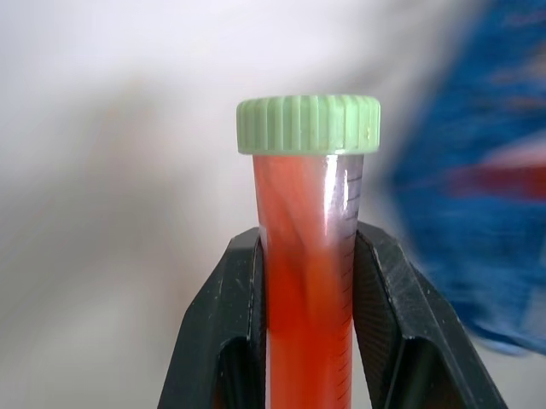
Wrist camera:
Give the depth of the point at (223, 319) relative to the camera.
roughly 2.5 in
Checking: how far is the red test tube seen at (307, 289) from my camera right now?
roughly 3.1 in
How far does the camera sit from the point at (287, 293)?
roughly 3.2 in
